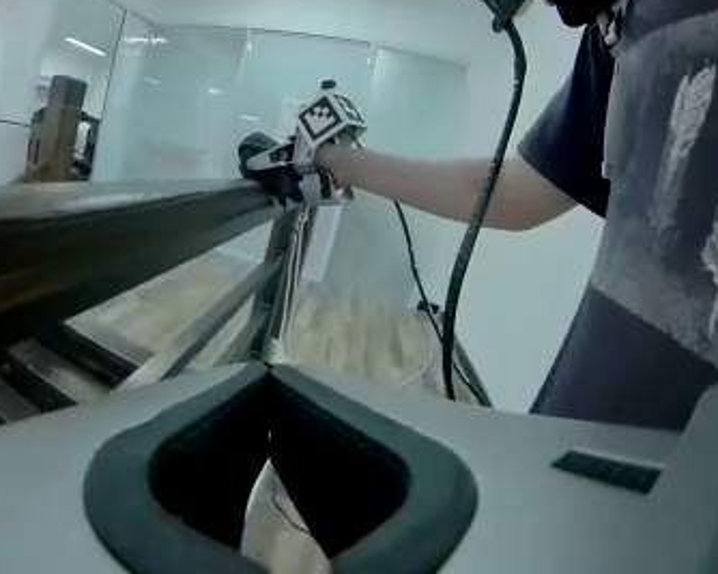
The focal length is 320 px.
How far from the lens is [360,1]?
224.0cm

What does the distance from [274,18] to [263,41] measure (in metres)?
0.249

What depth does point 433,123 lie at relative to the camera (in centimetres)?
269.3

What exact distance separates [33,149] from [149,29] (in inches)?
97.61

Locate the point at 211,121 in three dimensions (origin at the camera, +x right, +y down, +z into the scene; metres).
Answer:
(-1.373, -1.579, 2.605)

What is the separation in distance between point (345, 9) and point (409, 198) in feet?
9.741

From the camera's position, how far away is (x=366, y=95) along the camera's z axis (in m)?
2.586

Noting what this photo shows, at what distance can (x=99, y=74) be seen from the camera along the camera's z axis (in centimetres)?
196.2

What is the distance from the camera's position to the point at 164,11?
209.8 centimetres

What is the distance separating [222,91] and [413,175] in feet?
9.896

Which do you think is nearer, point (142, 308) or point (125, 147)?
point (142, 308)

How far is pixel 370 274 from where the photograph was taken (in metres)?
3.158

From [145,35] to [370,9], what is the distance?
241.5 cm

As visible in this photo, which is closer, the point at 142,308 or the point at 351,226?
the point at 142,308

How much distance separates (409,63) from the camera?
250.8 centimetres

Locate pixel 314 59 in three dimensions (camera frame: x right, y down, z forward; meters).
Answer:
(-0.304, -2.035, 2.450)

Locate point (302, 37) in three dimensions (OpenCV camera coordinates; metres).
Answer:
(-0.409, -2.256, 2.375)

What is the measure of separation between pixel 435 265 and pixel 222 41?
2974 mm

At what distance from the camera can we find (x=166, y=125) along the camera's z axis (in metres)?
2.598

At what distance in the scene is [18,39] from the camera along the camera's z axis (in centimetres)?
101.8
